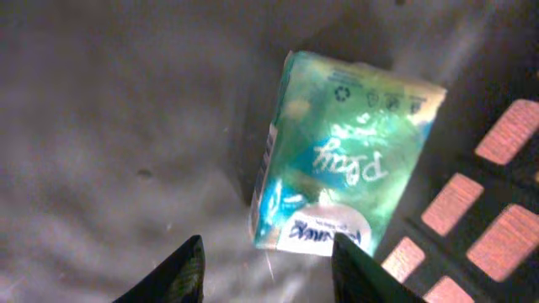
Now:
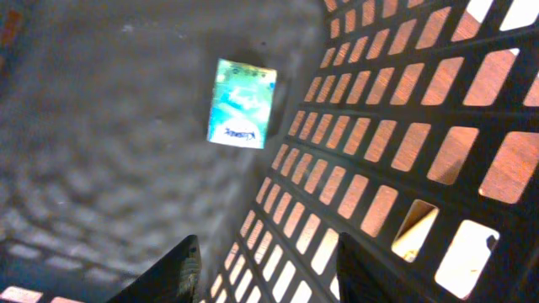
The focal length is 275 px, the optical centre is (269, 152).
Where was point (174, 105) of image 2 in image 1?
[180, 149]
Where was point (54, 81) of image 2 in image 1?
out of view
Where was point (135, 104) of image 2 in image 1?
[91, 148]
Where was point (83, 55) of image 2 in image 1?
out of view
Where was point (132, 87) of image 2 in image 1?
[80, 111]
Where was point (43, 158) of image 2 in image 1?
out of view
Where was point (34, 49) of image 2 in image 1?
out of view
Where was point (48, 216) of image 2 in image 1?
out of view
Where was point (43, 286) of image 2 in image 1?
out of view
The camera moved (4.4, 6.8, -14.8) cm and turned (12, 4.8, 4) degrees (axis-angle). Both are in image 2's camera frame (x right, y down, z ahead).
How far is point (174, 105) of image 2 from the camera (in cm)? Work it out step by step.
In image 1: (180, 149)
Lens distortion: small
Without the rotation = (180, 149) rotated by (-12, -4.8, -4) degrees = (153, 216)
Parallax in y = 216 − 105 = 111 px
Pixels from centre = 216 − 152 = 64 px
Depth = (focal length × move down − pixels from centre × move ahead) / parallax = (275 × 6.8 − 64 × (-14.8)) / 111 = (1870 − (-947.2)) / 111 = 2817.2 / 111 = 25.4 cm
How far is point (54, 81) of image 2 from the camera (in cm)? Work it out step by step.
In image 1: out of view, so can't triangulate
Depth ≈ 22.7 cm
